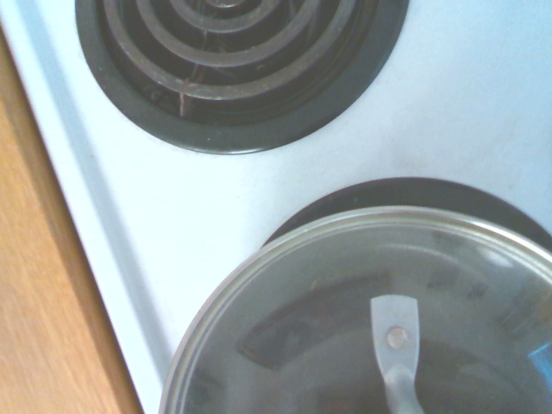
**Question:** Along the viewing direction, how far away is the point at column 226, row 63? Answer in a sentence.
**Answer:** I'd estimate 0.280 metres.

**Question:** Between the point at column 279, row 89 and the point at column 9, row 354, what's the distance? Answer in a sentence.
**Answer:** That's roughly 0.205 metres.

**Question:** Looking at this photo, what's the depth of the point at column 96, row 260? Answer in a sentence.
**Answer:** That's 0.285 metres.

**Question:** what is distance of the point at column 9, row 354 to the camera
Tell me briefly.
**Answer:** Somewhere near 0.288 metres.

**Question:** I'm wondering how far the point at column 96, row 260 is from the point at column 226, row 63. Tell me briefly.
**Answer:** Roughly 0.127 metres.

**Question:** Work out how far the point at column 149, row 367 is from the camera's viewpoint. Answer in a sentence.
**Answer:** The point at column 149, row 367 sits about 0.276 metres away.

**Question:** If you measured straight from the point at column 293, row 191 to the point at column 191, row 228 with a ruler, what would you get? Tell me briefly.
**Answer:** Roughly 0.059 metres.

